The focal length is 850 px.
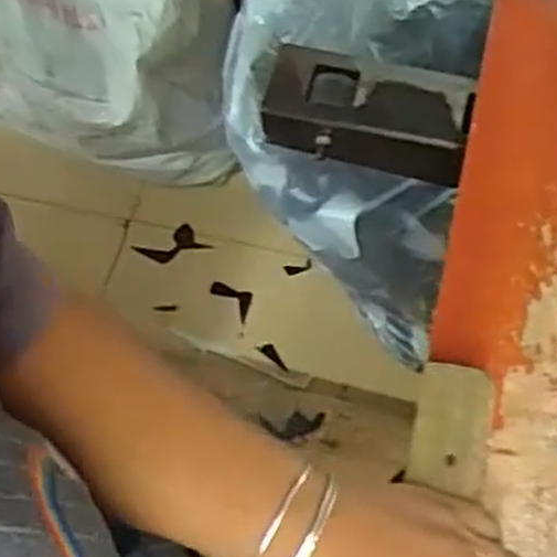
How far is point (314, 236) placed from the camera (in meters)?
0.932

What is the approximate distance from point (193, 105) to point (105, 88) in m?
0.146

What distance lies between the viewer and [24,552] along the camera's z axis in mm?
245

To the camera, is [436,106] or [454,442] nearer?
[454,442]

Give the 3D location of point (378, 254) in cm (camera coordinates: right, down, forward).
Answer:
(10.9, -2.6, 90.7)

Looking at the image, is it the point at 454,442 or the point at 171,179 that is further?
the point at 171,179

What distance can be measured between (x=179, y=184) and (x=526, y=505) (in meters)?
1.305

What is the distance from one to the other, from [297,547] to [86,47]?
1200mm

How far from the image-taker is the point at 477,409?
439 millimetres

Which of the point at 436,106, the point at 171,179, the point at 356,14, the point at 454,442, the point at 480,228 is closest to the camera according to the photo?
the point at 454,442

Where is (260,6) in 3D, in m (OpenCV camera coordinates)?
(-0.015, -0.259, 0.823)

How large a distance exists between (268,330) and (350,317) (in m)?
0.159

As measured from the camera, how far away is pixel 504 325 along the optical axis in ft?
1.639

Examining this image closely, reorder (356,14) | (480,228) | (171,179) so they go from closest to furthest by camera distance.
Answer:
(480,228) → (356,14) → (171,179)

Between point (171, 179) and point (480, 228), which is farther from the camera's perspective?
point (171, 179)

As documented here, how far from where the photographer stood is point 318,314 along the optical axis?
1.605m

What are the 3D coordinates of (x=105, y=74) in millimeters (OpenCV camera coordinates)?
(-274, -328, 1419)

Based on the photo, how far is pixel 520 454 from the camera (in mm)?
466

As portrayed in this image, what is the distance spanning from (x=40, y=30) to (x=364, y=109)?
924 millimetres

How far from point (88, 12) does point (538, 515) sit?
1.175 m

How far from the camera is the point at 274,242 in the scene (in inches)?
63.47

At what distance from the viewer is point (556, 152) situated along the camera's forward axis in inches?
21.49

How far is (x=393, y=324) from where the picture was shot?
1.048 meters
